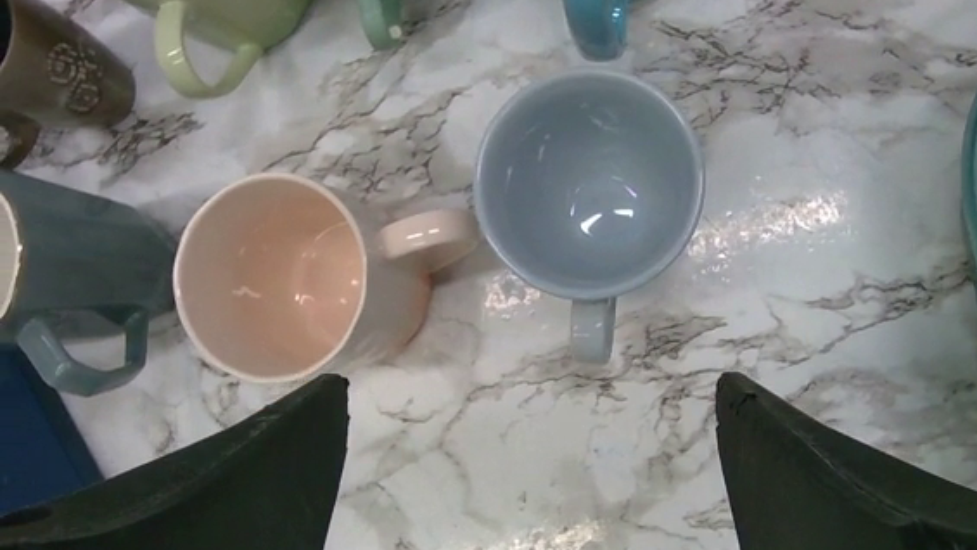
Q1. Relative to the blue-grey mug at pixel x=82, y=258, does the gripper go toward or away from it when sliding slightly right in the camera's view?
A1. Away from.

Q2. Moving the blue-grey mug the least distance sideways to touch a side border, which border, right or left, would it touch?
A2. Left.

